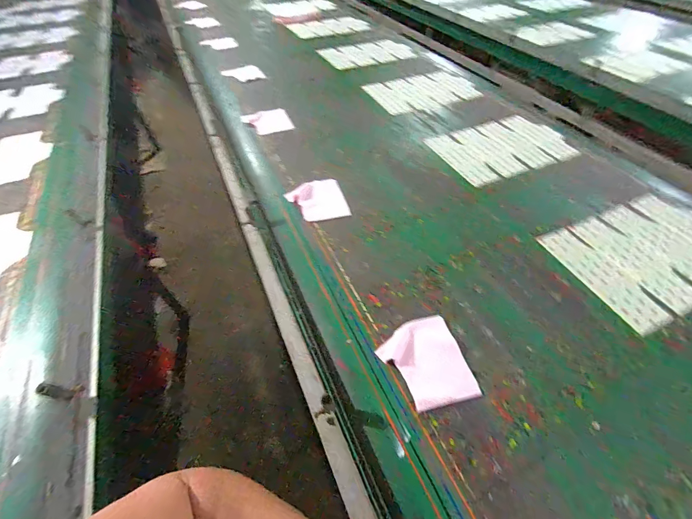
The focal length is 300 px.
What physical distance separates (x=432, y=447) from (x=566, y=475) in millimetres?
209

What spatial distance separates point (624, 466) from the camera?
480 mm

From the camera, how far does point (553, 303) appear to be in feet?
2.226

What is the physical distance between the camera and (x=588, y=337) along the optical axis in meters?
0.622

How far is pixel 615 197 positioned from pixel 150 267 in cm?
139.1

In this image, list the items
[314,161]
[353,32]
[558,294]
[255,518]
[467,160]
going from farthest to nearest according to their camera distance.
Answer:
[353,32] > [314,161] > [467,160] > [558,294] > [255,518]

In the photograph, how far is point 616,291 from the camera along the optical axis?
71.6 cm

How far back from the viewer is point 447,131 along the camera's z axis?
1.175 metres

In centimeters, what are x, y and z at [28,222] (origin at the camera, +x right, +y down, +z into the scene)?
(-100.1, -11.6, 94.9)

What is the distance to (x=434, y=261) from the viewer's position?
0.743 meters

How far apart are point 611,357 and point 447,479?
41.4 centimetres

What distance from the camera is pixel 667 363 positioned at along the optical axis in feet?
1.969

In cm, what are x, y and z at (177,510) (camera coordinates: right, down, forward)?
(-15.7, 23.3, 27.9)

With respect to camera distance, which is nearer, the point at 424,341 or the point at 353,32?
the point at 424,341

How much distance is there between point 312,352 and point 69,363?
506mm

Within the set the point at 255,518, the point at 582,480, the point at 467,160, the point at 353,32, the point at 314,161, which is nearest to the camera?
the point at 255,518

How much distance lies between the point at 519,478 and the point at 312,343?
41.6 centimetres

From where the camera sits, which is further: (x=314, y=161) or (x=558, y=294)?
(x=314, y=161)

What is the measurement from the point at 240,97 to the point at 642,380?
172.7cm

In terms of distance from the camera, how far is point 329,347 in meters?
0.621

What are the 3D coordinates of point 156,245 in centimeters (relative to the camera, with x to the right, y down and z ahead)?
(-53.9, -3.8, 85.5)

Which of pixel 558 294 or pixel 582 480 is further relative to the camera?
pixel 558 294

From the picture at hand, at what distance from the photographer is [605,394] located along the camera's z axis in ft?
1.849
